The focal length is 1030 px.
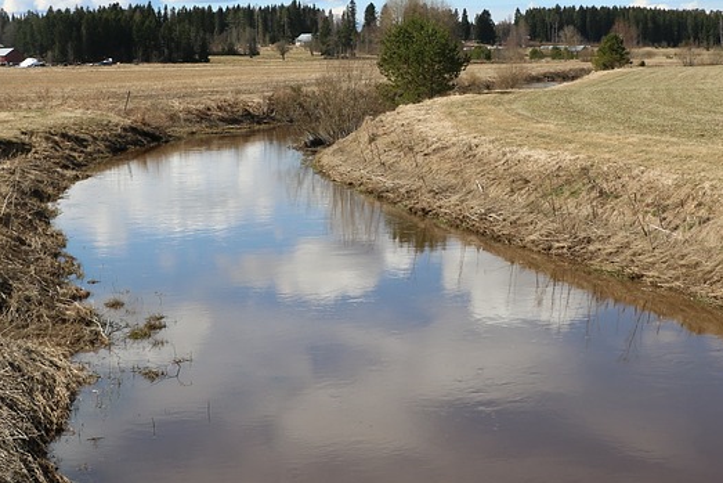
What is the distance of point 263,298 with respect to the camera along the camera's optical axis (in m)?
20.9

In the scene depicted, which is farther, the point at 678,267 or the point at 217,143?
the point at 217,143

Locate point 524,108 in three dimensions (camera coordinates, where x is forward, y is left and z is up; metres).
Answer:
(45.21, -7.31, 5.92)

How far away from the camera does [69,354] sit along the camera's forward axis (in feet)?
56.9

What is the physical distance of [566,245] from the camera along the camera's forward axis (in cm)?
2344

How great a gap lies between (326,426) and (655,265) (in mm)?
9606

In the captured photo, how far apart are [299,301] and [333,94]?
105ft

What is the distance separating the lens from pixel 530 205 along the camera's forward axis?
27.2 m

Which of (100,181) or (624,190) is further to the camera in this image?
(100,181)

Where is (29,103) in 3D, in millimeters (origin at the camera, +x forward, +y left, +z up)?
(60345, 18588, 7953)

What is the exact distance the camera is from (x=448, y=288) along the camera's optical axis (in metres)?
21.5

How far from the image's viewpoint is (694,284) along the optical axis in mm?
19417

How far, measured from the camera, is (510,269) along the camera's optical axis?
2322 centimetres

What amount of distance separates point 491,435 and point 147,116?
44.0m

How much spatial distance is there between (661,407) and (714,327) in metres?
4.12

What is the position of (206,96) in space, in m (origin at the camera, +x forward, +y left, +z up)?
(65.51, 9.55, 9.17)

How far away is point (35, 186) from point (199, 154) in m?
13.3

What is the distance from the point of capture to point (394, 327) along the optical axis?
1853 cm

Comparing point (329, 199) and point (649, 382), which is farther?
point (329, 199)

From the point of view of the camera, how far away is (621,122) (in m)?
37.3

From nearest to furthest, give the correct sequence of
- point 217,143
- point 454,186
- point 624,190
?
point 624,190 < point 454,186 < point 217,143

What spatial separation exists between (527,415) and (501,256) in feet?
35.4

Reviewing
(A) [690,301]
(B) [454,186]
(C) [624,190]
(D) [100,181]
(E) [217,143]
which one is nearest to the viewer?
(A) [690,301]
